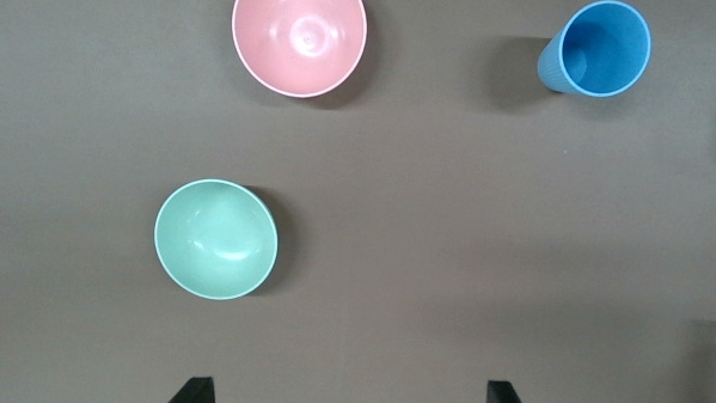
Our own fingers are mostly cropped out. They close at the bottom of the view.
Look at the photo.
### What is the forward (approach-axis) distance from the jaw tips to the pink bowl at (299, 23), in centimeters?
36.5cm.

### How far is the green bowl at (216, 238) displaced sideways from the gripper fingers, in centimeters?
Left by 18.6cm.

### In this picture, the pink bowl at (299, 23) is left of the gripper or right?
Left.

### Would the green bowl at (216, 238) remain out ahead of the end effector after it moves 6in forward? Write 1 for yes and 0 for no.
1

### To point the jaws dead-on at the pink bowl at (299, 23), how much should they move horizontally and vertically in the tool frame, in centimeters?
Left by 7.9cm, up by 23.4cm.

